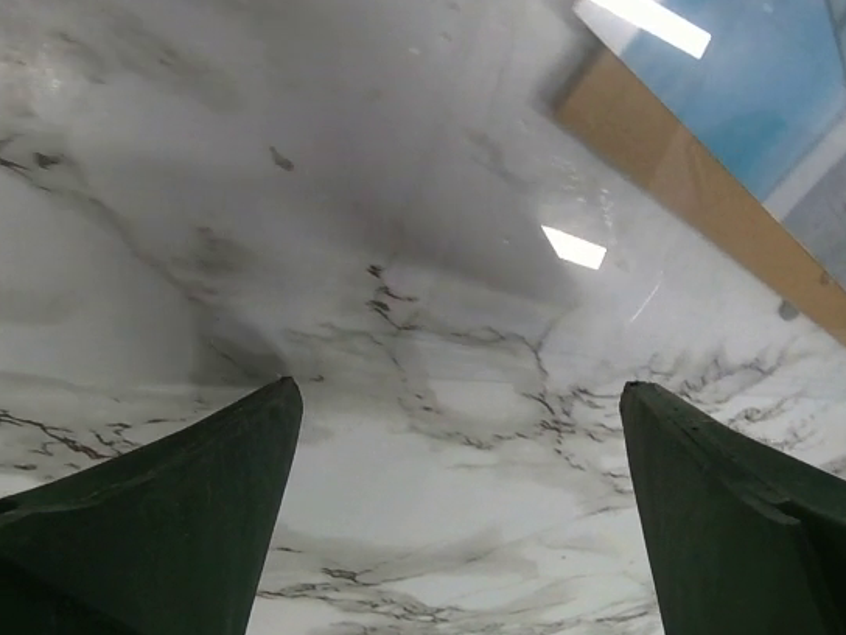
- the brown backing board at <613, 112> fingertip range: 7 cm
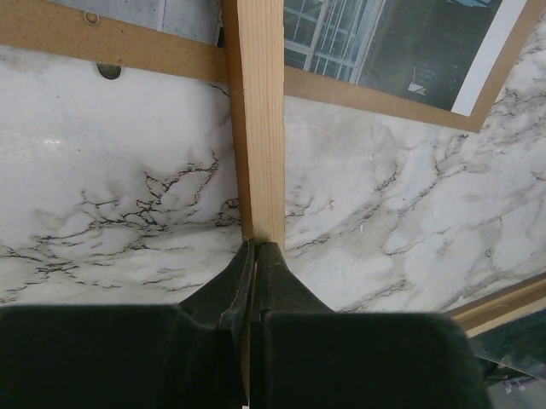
- the brown backing board at <37, 25> fingertip range: 11 cm
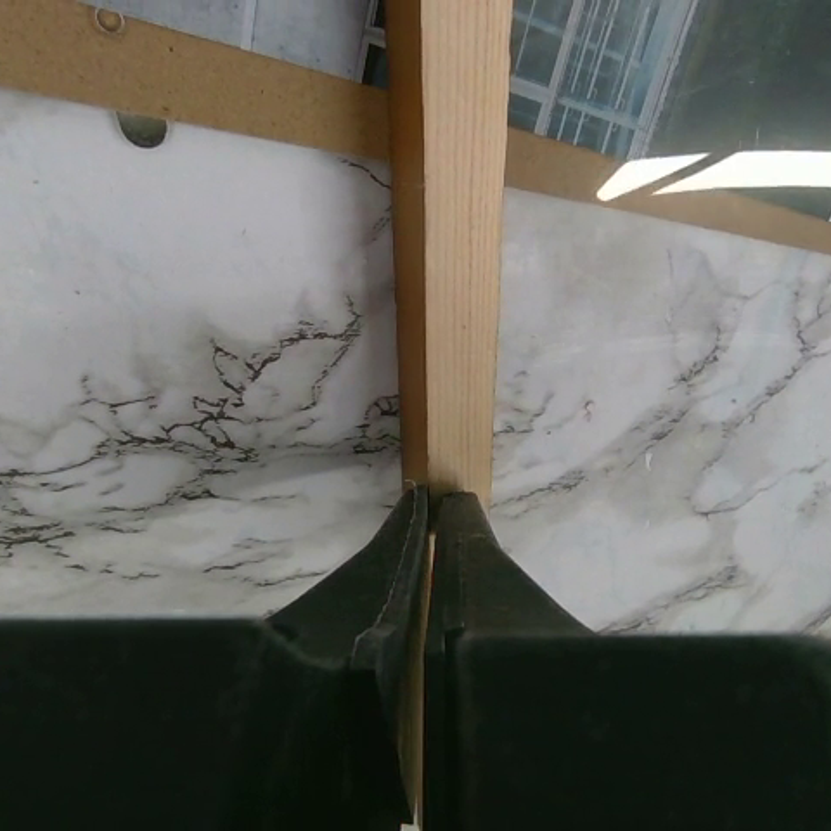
- the brown backing board at <44, 47> fingertip range: 11 cm
